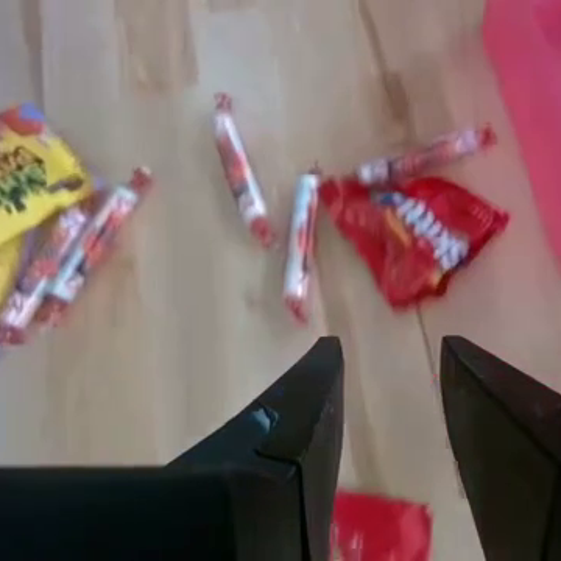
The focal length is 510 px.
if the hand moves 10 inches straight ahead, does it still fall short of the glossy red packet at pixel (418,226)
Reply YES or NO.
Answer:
NO
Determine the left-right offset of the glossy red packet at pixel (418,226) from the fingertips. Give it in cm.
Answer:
1.8 centimetres right
